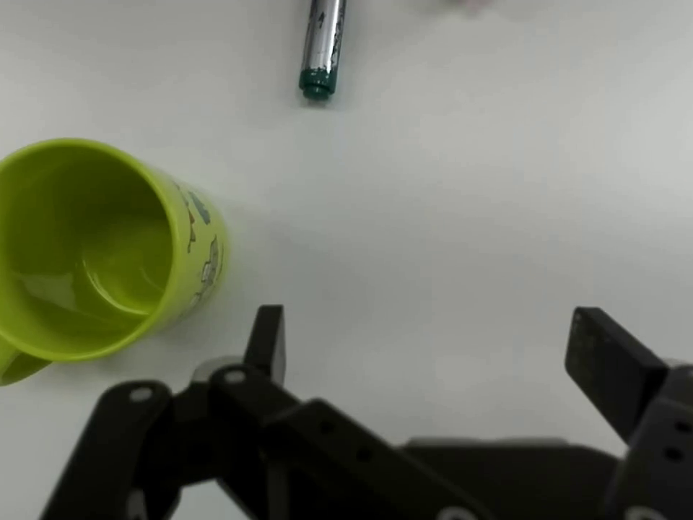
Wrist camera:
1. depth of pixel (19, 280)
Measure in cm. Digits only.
22
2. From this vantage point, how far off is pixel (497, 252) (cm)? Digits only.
30
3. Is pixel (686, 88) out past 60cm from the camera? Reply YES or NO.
NO.
